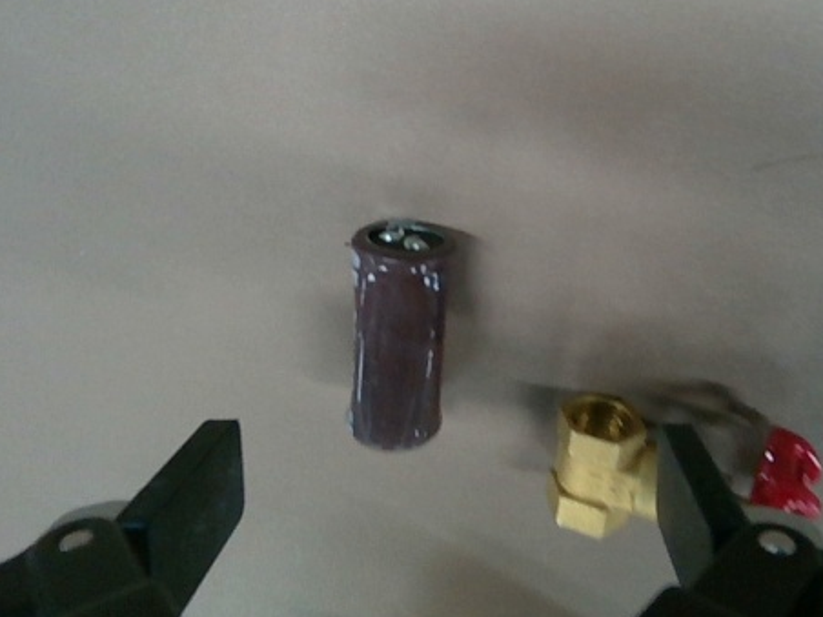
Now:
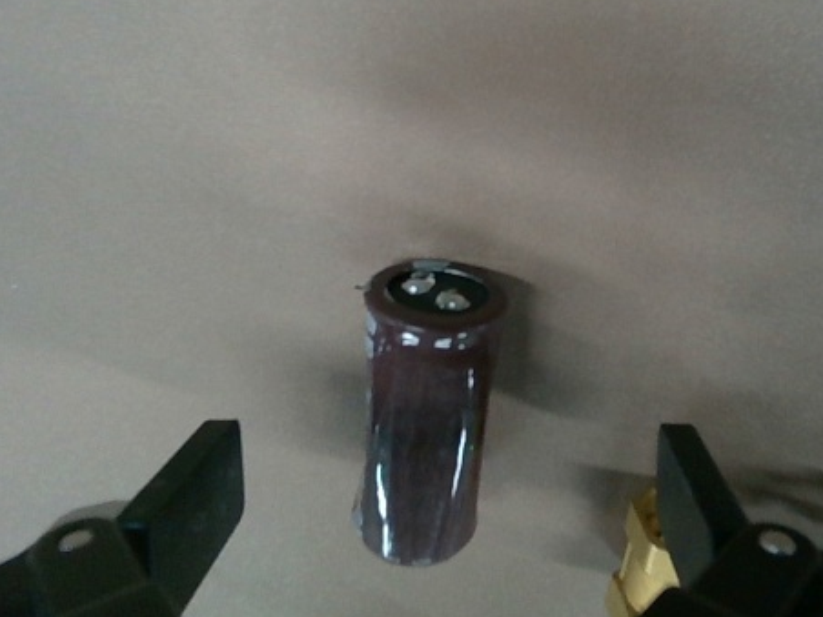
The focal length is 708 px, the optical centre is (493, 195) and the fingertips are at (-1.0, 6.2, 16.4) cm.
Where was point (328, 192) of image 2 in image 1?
[323, 171]
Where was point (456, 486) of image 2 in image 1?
[423, 387]
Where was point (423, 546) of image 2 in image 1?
[398, 435]
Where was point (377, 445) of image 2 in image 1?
[362, 353]
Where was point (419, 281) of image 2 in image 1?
[392, 232]
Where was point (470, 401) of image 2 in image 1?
[432, 317]
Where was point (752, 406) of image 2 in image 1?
[652, 329]
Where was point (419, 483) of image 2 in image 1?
[395, 381]
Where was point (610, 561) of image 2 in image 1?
[547, 460]
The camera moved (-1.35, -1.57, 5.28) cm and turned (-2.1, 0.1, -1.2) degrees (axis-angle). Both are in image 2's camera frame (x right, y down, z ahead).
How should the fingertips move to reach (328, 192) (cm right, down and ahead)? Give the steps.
Match in image 1: (323, 171)
Lens distortion: small
Without the rotation = (323, 171) rotated by (2.1, -0.1, 1.2) degrees = (322, 141)
Parallax in y = 141 - 192 = -51 px
Pixels from centre = 141 - 195 = -54 px
Depth = (focal length * move down - pixels from centre * move ahead) / parallax = (708 * (-1.57) - (-54) * 5.28) / (-51) = (-1111.56 - (-285.12)) / (-51) = -826.44 / (-51) = 16.2 cm
Right of the camera = (x - centre x) * depth / focal length = (328 - 493) * 16.2 / 708 = -3.8 cm
Down from the camera = (y - centre y) * depth / focal length = (192 - 195) * 16.2 / 708 = -0.1 cm
From the fingertips = (right, down, depth) - fingertips = (-3.8, -0.1, 16.2) - (-1.0, 6.2, 16.4) = (-2.8, -6.3, -0.2) cm
Would closing now pinch that exact spot? no
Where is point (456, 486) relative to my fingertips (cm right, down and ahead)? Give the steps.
Match in image 1: (423, 387)
Lens distortion: small
Without the rotation = (423, 387) rotated by (2.1, -0.1, 1.2) degrees = (419, 358)
Parallax in y = 358 - 486 = -128 px
Pixels from centre = 358 - 195 = 163 px
Depth = (focal length * move down - pixels from centre * move ahead) / parallax = (708 * (-1.57) - 163 * 5.28) / (-128) = (-1111.56 - 860.64) / (-128) = -1972.2 / (-128) = 15.4 cm
Right of the camera = (x - centre x) * depth / focal length = (456 - 493) * 15.4 / 708 = -0.8 cm
Down from the camera = (y - centre y) * depth / focal length = (486 - 195) * 15.4 / 708 = 6.3 cm
From the fingertips = (right, down, depth) - fingertips = (-0.8, 6.3, 15.4) - (-1.0, 6.2, 16.4) = (0.2, 0.1, -1.0) cm
Would closing now pinch that exact spot? yes
